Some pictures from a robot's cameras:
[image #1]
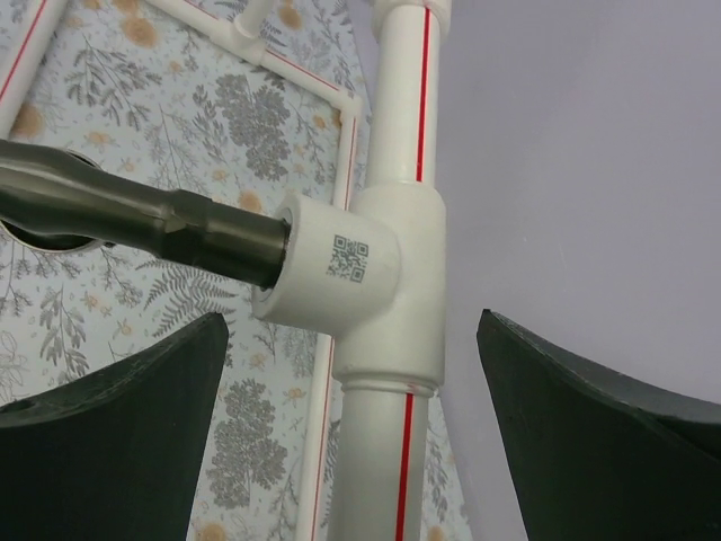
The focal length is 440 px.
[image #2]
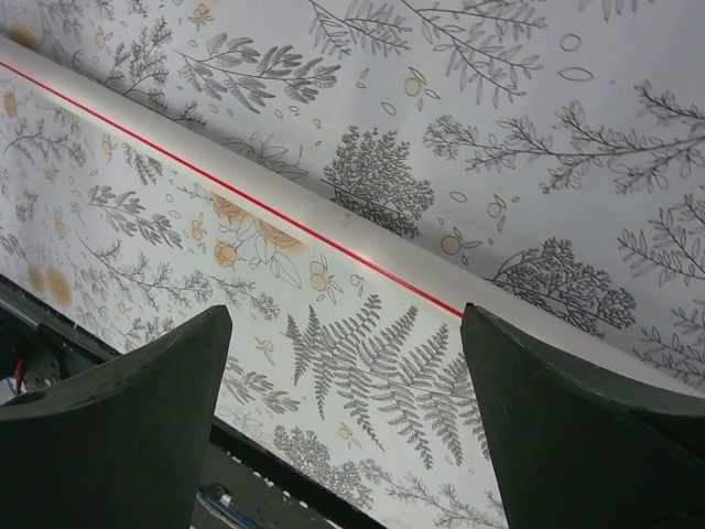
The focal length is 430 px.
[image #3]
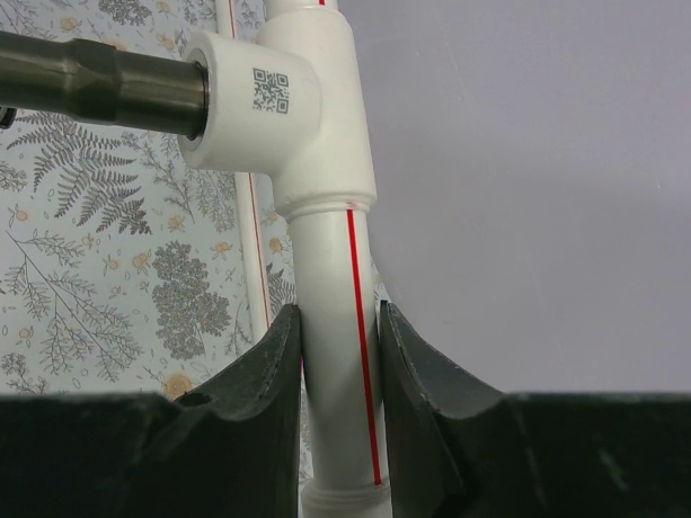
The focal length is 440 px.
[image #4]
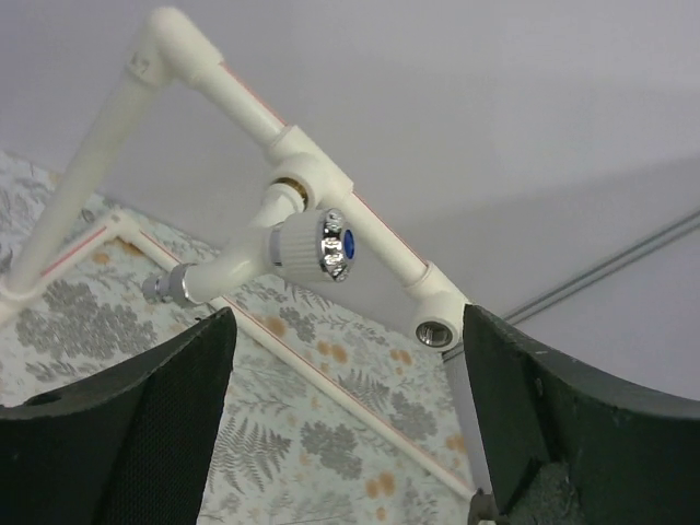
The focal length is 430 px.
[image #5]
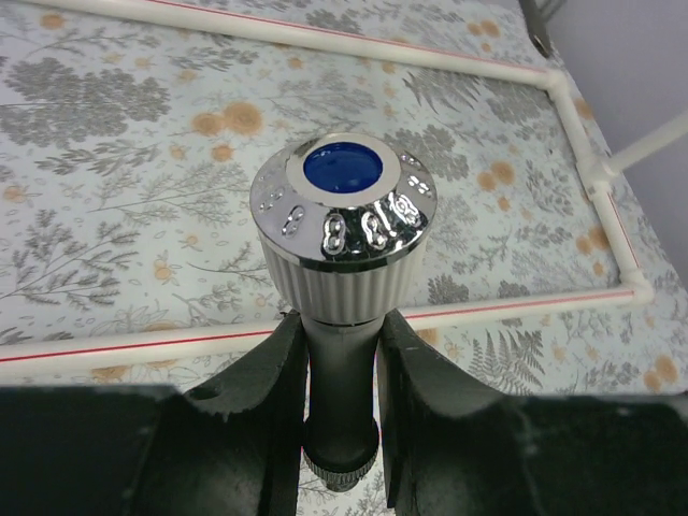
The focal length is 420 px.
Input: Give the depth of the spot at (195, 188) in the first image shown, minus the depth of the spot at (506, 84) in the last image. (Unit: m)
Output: -0.172 meters
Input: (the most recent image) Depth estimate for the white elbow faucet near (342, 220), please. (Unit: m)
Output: ~0.076 meters
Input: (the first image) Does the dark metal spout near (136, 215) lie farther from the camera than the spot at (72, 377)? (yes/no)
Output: no
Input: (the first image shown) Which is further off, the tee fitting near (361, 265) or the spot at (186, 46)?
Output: the spot at (186, 46)
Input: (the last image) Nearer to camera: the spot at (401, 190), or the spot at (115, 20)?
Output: the spot at (401, 190)
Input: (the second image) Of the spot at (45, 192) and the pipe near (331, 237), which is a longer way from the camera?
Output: the spot at (45, 192)
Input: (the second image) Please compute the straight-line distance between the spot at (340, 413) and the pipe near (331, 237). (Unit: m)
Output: ~0.122 meters
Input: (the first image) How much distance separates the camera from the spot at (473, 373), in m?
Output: ~0.615 meters
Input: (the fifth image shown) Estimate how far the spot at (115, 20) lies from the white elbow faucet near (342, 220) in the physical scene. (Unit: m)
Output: ~0.534 meters
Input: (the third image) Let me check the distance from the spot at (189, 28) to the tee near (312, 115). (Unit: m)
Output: ~0.522 meters
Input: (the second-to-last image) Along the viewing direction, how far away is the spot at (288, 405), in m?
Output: ~0.667 meters
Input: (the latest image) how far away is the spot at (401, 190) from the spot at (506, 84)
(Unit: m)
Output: ~0.706 meters
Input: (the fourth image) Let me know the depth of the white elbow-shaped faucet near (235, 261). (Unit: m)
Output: ~0.221 meters
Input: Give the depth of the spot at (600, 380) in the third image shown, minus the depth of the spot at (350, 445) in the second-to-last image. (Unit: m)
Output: -0.152 meters
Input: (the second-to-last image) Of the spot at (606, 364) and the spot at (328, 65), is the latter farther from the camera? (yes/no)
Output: no
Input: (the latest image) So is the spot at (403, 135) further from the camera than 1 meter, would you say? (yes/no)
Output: no
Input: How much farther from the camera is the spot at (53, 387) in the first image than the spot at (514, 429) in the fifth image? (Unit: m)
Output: 0.353 meters
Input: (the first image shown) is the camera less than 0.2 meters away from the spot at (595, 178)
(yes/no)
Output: no
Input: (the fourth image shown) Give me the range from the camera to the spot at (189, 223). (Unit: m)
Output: ~0.700 meters
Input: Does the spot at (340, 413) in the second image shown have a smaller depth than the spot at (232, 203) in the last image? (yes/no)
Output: yes
